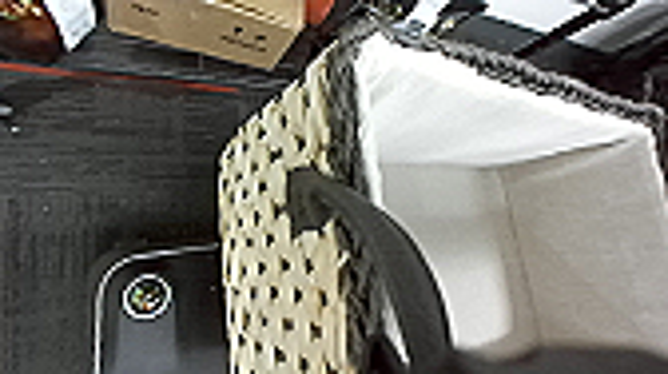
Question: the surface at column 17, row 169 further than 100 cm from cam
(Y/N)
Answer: N

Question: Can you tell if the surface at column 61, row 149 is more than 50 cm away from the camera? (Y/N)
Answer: Y

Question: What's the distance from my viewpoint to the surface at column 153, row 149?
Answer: ~72.2 cm

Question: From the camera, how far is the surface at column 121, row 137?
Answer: ~70.2 cm

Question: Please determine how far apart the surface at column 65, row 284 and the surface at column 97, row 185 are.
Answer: ~18.6 cm

